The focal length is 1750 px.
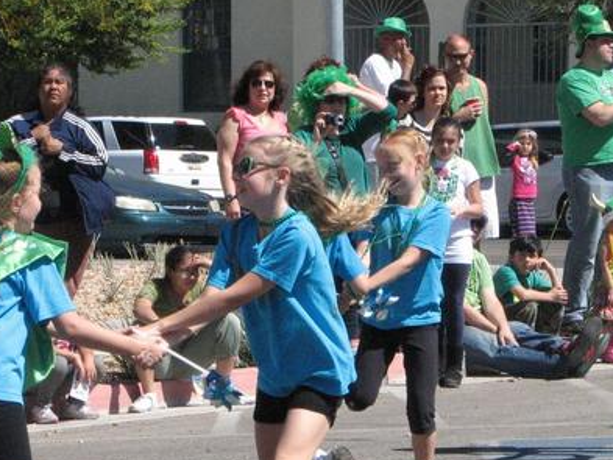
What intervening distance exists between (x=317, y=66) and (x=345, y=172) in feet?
2.17

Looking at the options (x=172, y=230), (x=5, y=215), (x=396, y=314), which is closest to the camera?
(x=5, y=215)

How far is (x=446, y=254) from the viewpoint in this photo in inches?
436

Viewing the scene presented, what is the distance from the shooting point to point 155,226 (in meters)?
21.6

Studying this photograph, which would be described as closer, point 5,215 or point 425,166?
point 5,215

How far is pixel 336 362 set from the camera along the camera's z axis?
6029 mm

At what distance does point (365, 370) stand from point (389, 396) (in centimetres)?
388

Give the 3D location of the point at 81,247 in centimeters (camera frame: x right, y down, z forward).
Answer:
(-142, 11, 1114)

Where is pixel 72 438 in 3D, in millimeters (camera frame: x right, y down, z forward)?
(-1335, 1194, 9999)

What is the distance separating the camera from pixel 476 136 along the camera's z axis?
1233cm

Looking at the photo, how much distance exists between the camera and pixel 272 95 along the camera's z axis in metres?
11.0

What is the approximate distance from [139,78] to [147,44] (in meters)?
3.32

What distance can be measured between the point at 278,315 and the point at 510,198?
16.2 meters

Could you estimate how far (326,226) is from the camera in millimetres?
6419

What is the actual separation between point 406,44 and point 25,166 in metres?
7.55

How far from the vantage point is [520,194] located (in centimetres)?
2098

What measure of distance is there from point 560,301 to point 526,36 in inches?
947

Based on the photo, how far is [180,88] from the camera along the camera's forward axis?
40.5 meters

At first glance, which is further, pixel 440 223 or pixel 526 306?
pixel 526 306

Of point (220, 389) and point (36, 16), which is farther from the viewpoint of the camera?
point (36, 16)

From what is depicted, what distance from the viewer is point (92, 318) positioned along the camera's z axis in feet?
44.3

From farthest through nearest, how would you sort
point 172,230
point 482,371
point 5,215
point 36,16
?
1. point 36,16
2. point 172,230
3. point 482,371
4. point 5,215

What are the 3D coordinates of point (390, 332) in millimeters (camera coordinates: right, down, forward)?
(369, 451, 7634)
